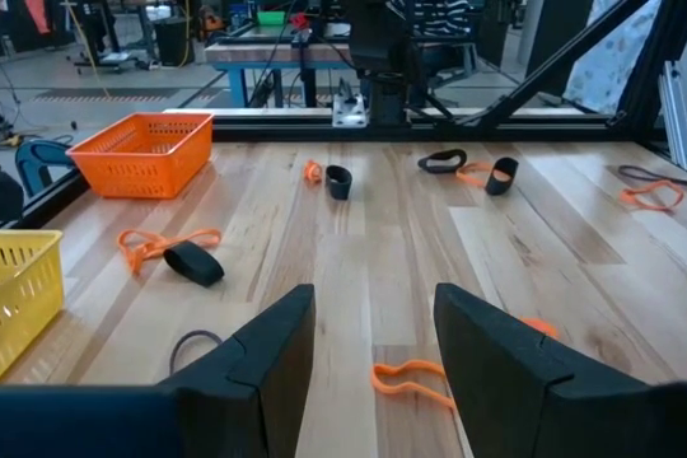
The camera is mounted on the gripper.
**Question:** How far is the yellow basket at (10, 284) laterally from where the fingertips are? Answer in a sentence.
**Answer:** Measured sideways from the fingers, the position of the yellow basket at (10, 284) is 20.8 centimetres to the left.

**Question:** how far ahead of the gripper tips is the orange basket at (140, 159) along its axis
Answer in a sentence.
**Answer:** Along where the gripper points, the separation between its tips and the orange basket at (140, 159) is 32.7 centimetres.

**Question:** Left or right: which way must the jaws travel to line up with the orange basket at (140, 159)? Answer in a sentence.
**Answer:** To bring the tool in line with the orange basket at (140, 159), nudge it left.

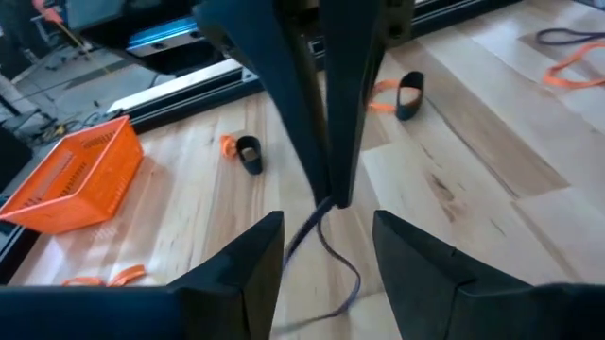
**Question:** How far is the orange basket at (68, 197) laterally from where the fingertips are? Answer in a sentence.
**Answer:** Measured sideways from the fingers, the position of the orange basket at (68, 197) is 25.6 centimetres to the left.

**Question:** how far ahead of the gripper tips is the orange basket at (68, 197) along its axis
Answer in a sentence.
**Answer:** Along where the gripper points, the separation between its tips and the orange basket at (68, 197) is 19.0 centimetres.

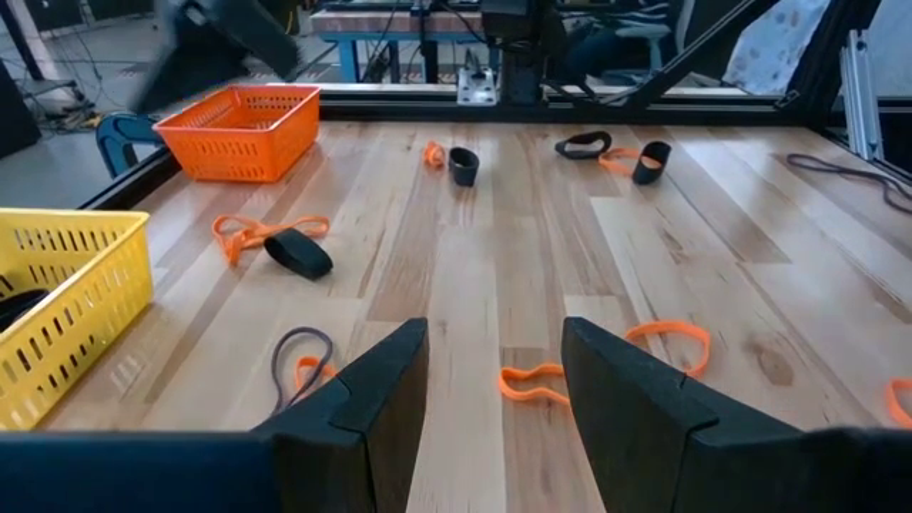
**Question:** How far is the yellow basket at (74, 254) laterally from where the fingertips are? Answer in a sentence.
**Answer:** Measured sideways from the fingers, the position of the yellow basket at (74, 254) is 25.6 centimetres to the left.

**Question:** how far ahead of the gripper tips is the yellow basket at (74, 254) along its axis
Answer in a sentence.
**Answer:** Along where the gripper points, the separation between its tips and the yellow basket at (74, 254) is 17.8 centimetres.

